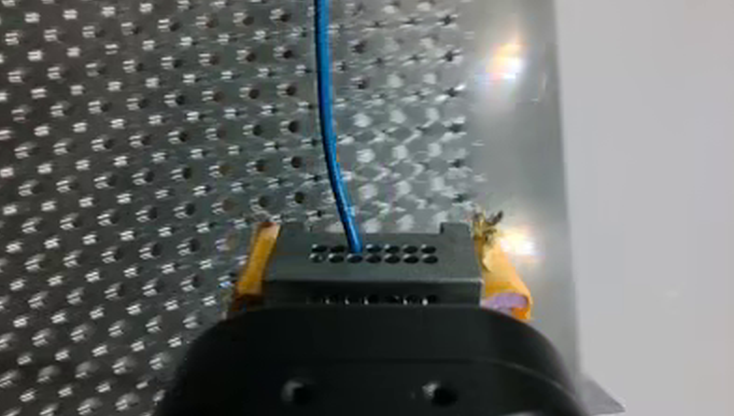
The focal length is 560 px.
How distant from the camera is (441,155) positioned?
318 millimetres

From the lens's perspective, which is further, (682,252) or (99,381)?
(682,252)

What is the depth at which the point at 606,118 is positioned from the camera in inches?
12.88

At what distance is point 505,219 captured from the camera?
0.319 metres

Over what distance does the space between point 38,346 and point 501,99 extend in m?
0.290

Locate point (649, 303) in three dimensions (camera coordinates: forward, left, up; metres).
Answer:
(0.329, -0.166, -0.056)

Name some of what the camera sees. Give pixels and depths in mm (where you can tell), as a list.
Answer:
- connector (370, 254)
- perforated table (118, 170): 309 mm
- blue cable (327, 124)

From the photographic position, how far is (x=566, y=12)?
12.69 inches

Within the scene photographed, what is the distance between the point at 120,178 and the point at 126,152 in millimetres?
15

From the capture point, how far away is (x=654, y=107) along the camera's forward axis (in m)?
0.328

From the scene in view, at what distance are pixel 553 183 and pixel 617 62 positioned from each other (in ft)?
0.266

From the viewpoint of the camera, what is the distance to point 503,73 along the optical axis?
31.9 centimetres

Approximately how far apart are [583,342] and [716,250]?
96 mm

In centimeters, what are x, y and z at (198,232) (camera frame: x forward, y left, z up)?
(31.1, 9.3, -1.3)

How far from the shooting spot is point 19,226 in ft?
1.005

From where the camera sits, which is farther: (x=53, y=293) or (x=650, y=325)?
(x=650, y=325)

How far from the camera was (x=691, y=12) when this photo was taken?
0.327 m
